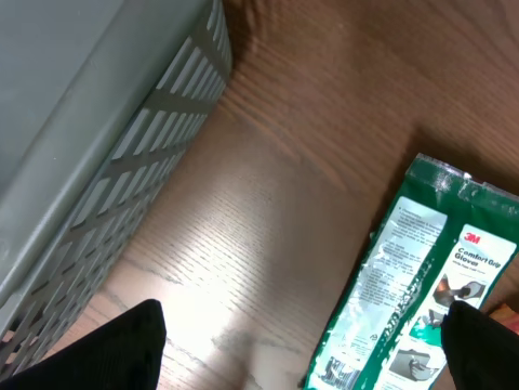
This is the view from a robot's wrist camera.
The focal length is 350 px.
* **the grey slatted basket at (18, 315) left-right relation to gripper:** left
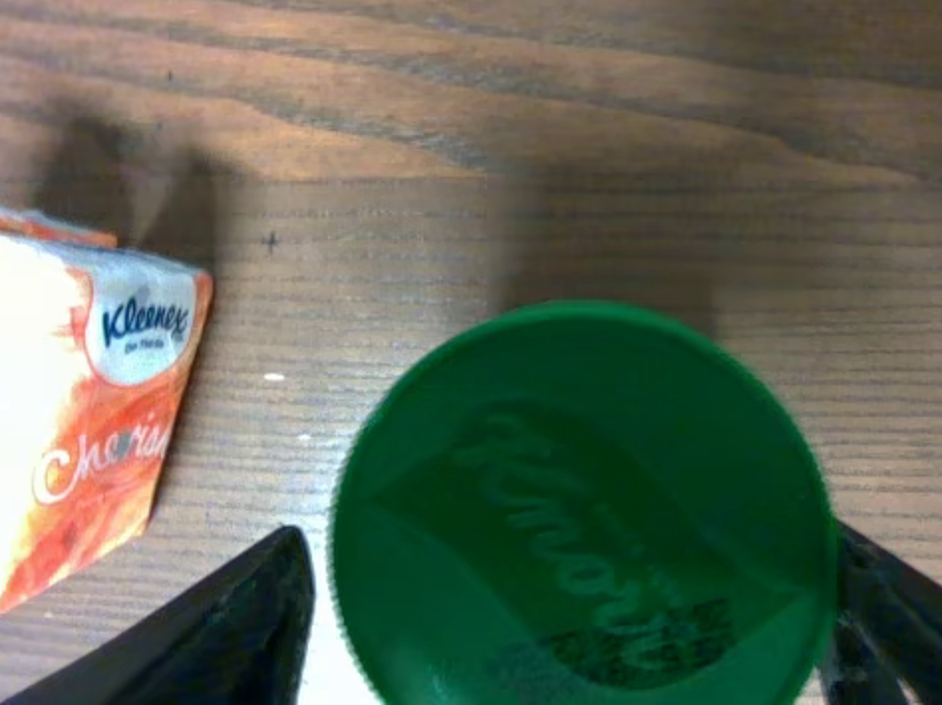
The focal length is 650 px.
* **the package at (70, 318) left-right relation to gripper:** left
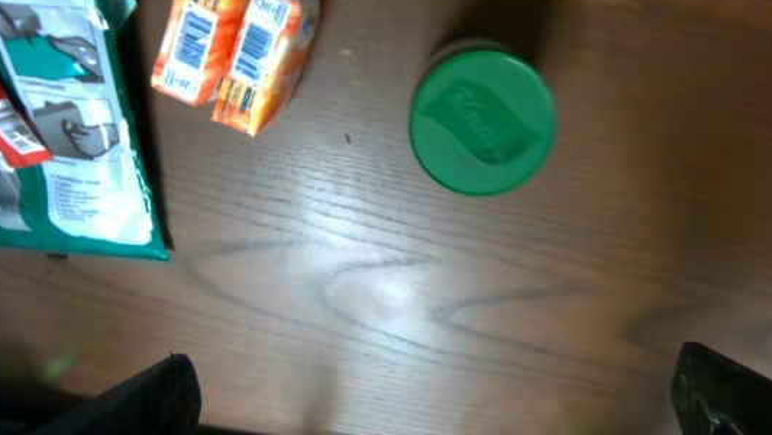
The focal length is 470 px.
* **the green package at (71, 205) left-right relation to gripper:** left
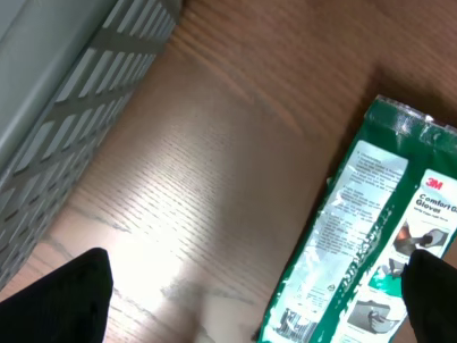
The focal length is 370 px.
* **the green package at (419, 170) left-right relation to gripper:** right
